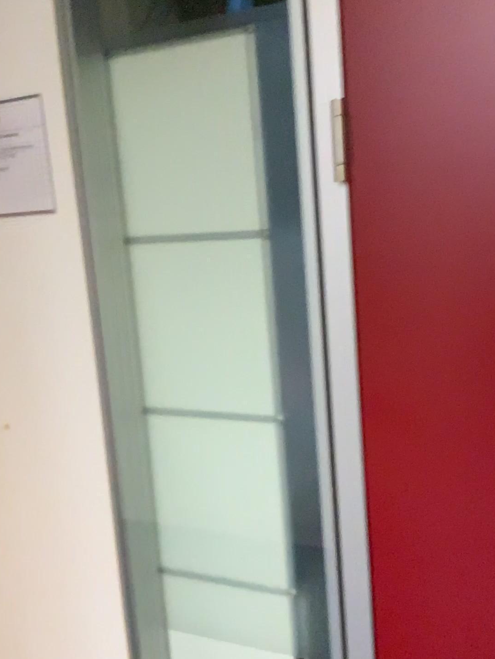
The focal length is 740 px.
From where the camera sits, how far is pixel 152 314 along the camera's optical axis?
148 cm

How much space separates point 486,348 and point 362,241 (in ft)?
0.81

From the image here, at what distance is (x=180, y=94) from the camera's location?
1364 mm

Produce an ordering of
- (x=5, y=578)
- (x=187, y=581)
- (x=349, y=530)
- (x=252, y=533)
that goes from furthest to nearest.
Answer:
1. (x=5, y=578)
2. (x=187, y=581)
3. (x=252, y=533)
4. (x=349, y=530)

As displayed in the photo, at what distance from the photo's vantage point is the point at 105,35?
4.66 ft

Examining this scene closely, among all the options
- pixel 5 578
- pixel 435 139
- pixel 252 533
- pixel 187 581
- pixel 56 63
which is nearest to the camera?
pixel 435 139

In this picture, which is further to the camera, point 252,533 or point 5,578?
point 5,578

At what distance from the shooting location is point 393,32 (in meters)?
1.05

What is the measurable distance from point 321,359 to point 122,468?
52 cm

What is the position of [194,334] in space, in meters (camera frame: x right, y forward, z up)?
(-0.10, 1.45, -0.01)

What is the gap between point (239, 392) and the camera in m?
1.43

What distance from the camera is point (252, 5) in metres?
1.34

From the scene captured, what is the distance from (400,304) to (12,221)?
2.61 ft

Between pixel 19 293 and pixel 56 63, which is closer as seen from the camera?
pixel 56 63

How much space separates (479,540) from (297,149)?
69cm

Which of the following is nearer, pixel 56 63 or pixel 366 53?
pixel 366 53

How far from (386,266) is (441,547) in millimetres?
456

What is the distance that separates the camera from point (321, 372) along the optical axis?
3.95 feet

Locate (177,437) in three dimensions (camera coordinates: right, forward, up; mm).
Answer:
(-143, 1513, -221)

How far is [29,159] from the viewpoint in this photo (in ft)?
4.64

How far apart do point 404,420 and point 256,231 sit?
0.44 meters

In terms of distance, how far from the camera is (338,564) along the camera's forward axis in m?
1.25

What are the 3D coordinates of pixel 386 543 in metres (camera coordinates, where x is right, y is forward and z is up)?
(0.23, 1.21, -0.35)
